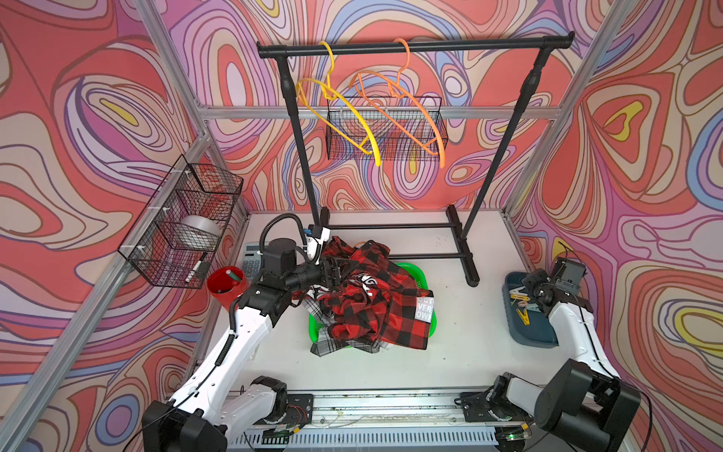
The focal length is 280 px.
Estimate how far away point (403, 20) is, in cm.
76.2
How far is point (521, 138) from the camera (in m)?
1.001
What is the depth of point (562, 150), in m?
0.949
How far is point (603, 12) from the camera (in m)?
0.729
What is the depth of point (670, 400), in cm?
60.6
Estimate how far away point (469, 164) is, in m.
1.100
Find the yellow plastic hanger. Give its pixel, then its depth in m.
(320, 100), 0.909 m
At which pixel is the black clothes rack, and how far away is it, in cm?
(541, 46), 58.9 cm
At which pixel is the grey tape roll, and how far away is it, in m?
(202, 232), 0.714 m
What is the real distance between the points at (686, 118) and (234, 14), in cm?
108.1
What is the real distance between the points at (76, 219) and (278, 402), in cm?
57.1
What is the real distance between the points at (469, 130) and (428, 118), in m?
0.464
